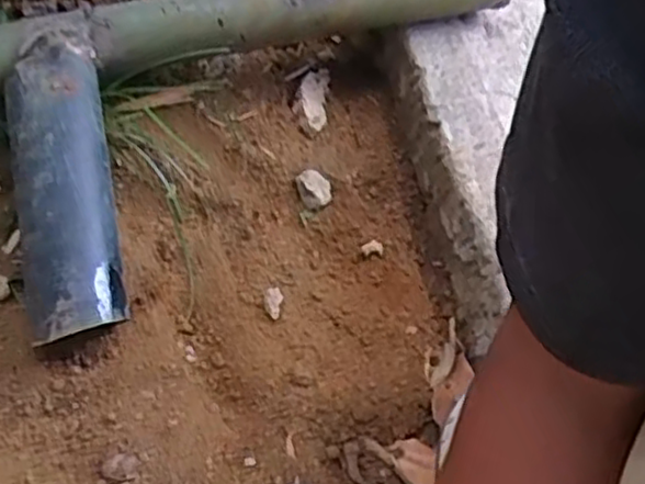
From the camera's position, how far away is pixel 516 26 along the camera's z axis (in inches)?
27.78

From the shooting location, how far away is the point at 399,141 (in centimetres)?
68.9

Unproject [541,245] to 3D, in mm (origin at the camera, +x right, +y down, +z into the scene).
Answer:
(79, 1, 288)

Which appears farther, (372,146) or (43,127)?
(372,146)

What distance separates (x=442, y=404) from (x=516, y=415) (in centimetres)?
28.0

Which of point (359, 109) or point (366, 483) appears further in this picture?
point (359, 109)

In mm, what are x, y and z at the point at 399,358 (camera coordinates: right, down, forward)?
(60, 92, 621)

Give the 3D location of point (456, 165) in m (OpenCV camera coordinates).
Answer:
(0.104, -0.060, 0.618)

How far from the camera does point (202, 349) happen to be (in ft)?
1.988

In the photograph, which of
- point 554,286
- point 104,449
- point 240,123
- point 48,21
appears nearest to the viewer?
point 554,286

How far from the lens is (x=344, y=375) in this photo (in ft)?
1.999

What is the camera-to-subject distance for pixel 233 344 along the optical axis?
1.992 ft

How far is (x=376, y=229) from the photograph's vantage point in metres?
0.658

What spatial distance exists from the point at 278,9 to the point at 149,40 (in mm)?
105

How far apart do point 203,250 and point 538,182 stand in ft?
1.321

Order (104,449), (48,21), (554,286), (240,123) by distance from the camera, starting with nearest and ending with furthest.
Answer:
(554,286), (104,449), (48,21), (240,123)

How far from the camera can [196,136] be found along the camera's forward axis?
2.215 feet

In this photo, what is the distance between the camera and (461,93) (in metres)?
0.654

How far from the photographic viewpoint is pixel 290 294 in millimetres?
636

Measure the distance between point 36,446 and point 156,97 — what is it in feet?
0.975

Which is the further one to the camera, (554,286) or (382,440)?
(382,440)

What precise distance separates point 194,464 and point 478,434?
27.8 cm

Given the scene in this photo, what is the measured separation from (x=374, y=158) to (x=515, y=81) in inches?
5.24
